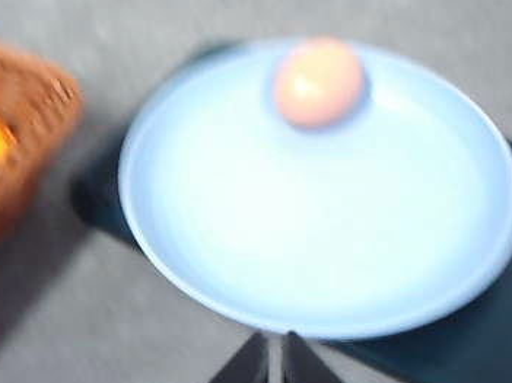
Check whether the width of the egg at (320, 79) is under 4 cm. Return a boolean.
false
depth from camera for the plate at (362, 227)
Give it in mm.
Depth: 337 mm.
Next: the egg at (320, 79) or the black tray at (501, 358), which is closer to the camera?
The black tray is closer.
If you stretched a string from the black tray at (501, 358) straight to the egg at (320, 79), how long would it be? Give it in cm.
17 cm or so.
